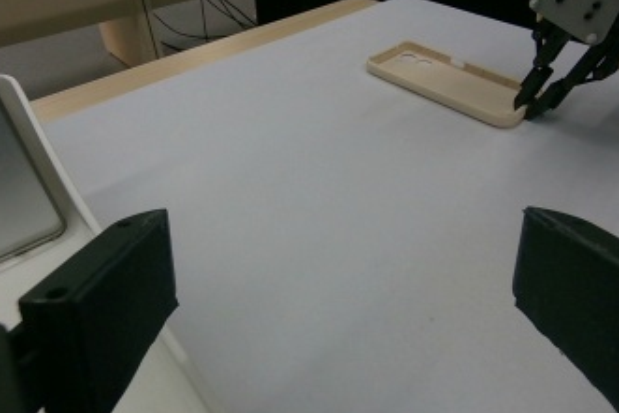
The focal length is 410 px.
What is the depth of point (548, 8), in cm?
29.9
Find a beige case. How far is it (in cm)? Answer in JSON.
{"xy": [457, 83], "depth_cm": 42.0}
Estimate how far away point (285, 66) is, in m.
0.454
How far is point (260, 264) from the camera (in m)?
0.249
